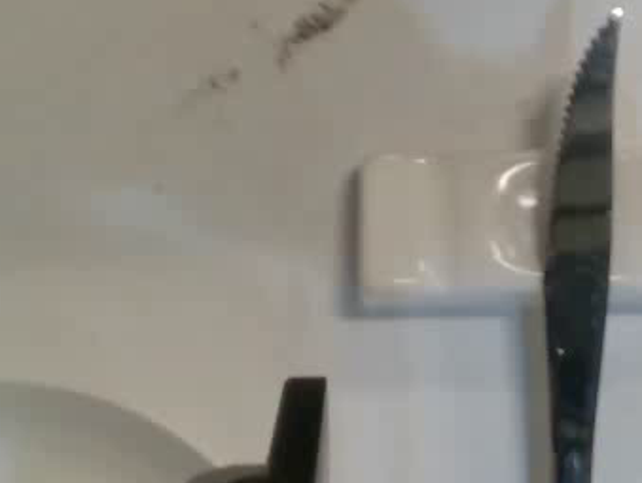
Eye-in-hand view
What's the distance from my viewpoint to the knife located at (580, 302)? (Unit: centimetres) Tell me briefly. The z-distance from the camera to the knife located at (580, 302) is 28.7 cm.
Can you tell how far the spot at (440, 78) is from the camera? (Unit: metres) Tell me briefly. Relative to the camera, the spot at (440, 78) sits at a depth of 0.314 m.
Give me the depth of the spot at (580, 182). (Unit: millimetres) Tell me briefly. The spot at (580, 182) sits 289 mm from the camera.
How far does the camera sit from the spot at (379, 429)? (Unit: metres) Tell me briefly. The camera is separated from the spot at (379, 429) by 0.297 m.
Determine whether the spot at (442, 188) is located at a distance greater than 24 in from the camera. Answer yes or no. No.
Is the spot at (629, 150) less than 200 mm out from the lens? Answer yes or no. No.
